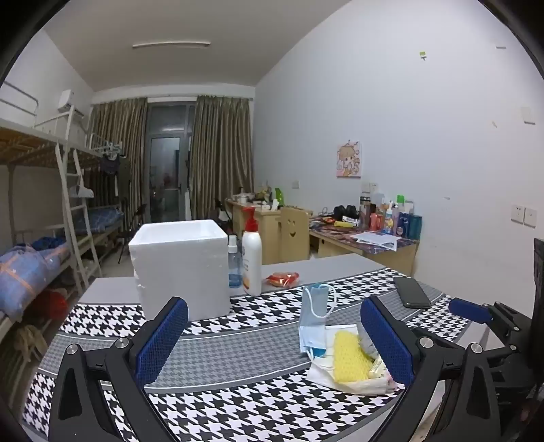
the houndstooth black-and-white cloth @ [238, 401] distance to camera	0.20 metres.
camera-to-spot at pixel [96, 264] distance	1.53 metres.
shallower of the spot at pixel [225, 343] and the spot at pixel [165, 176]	The spot at pixel [225, 343].
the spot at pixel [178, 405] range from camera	0.17 metres.
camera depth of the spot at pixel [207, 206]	3.68 metres.
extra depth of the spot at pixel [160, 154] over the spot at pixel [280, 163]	0.48 metres.
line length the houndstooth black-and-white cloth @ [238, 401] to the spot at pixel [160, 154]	4.12 metres.
